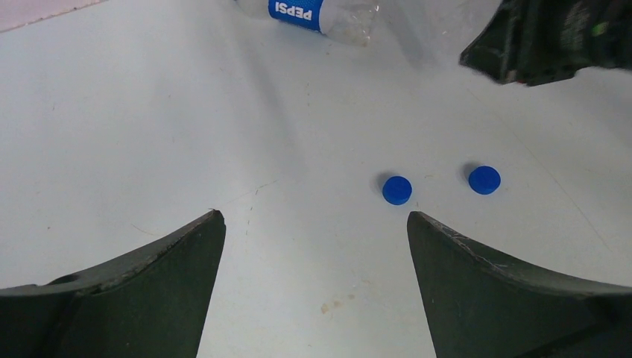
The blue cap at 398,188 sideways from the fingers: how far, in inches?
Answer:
Right by 3.5 in.
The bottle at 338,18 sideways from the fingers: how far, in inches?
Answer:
Right by 1.2 in.
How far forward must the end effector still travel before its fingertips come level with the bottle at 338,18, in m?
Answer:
~0.338 m.
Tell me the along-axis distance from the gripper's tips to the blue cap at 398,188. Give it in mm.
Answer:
~130 mm.
